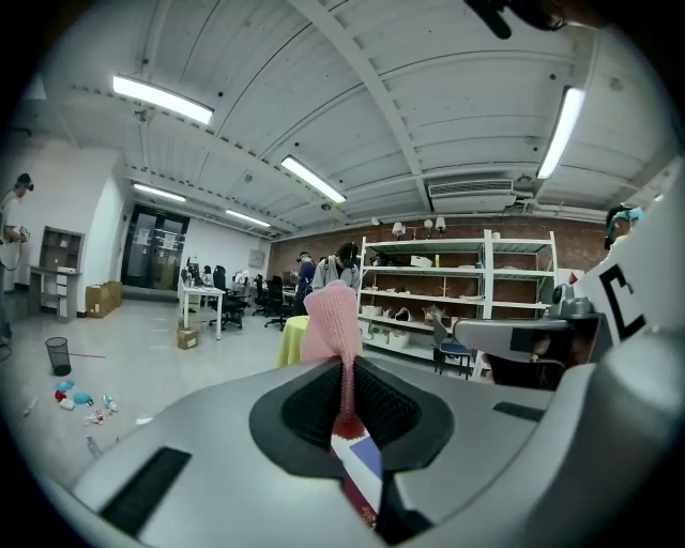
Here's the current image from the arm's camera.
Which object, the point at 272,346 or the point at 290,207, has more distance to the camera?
point at 290,207
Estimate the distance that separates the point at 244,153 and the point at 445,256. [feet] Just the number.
11.9
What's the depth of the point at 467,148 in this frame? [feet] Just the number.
4.7
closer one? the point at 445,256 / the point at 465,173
point at 465,173
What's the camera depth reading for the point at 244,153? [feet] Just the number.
6.0
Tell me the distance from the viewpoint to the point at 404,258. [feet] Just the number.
9.5
